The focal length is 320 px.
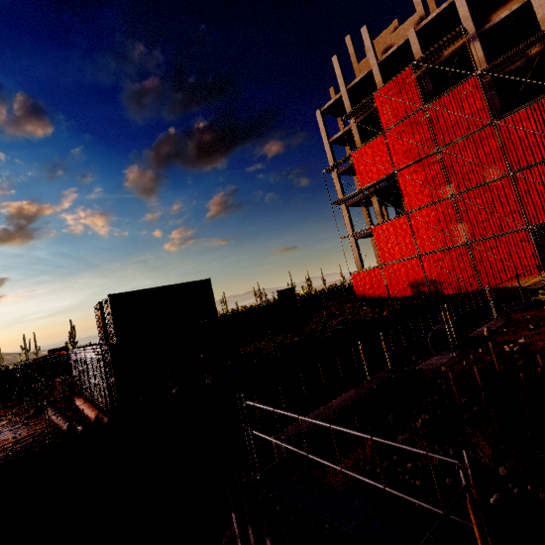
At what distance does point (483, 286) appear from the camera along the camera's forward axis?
2517cm

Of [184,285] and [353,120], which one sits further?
[353,120]

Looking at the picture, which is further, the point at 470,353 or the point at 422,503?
the point at 470,353

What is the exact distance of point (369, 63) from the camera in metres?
36.2

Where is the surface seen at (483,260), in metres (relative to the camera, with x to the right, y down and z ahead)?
(17.48, -1.11, 26.62)

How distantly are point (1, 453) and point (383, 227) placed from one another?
30357 mm

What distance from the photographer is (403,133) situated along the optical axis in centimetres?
2820

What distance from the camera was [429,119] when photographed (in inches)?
1038

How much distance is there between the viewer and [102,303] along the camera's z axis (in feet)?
62.0

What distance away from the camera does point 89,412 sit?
1190 cm

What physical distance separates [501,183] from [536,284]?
8813 millimetres

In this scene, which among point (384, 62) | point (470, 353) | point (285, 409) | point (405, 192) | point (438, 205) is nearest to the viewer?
point (470, 353)

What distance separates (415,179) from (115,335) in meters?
26.4

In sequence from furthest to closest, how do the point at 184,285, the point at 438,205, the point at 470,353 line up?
the point at 438,205 > the point at 184,285 > the point at 470,353

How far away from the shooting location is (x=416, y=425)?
6184mm

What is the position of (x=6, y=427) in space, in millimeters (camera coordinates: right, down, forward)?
(-12293, 7123, 14662)

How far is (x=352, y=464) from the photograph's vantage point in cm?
539

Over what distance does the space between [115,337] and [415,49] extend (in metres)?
33.8

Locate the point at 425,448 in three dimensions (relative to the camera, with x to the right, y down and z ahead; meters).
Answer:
(2.40, 2.74, 5.10)

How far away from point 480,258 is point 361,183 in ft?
42.3

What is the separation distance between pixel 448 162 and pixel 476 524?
3091 cm

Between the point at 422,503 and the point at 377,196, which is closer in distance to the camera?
the point at 422,503

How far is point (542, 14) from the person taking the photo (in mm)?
21691
